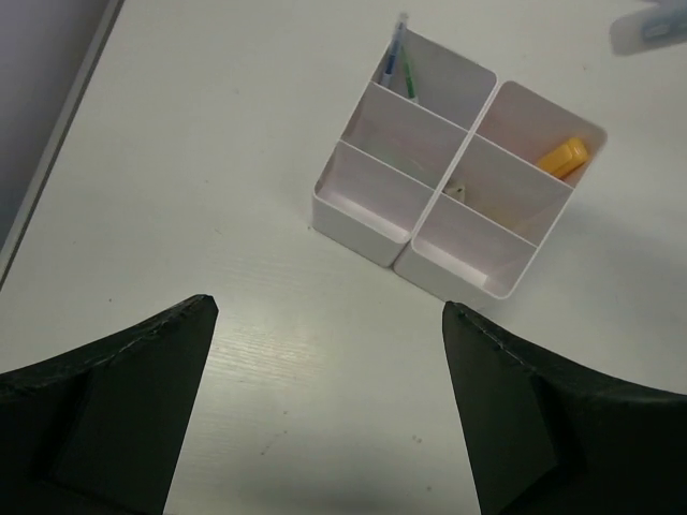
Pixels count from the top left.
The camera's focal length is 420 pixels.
**How far in the gripper's pointing direction does the green marker lie beyond the fingertips? I need it in centimeters.**
27.8

**The green marker: left or right of the hand?**
right

**Report the distance the translucent whitish divided plastic box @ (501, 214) lies ahead of the fingertips along the gripper's heading. I need it in centimeters.**
21.5

**How far do I shift left or right to line up with the translucent whitish divided plastic box? I need it in centimeters. Use signs: + is right.**
15.8

